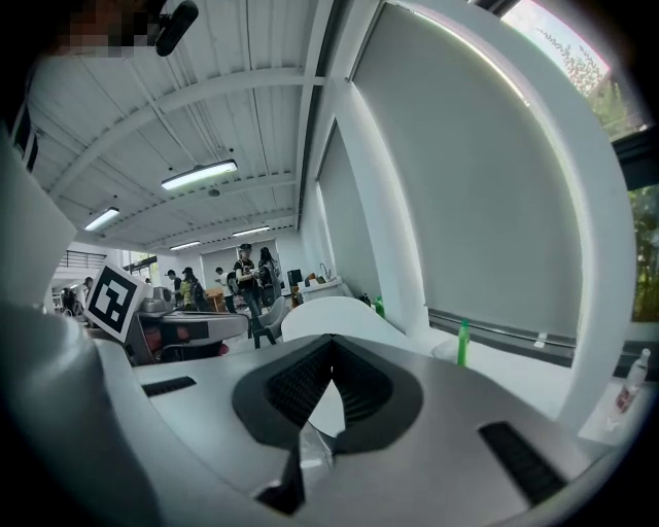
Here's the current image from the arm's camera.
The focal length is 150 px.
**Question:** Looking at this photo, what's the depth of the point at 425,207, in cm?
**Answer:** 72.5 centimeters

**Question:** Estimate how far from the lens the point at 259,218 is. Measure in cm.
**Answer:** 415.0 centimeters

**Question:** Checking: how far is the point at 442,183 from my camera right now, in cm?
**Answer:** 59.2 centimeters

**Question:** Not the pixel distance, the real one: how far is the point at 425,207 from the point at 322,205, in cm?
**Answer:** 205.5 centimeters

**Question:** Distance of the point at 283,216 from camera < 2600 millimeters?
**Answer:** no

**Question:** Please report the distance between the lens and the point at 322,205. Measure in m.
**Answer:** 2.558 meters

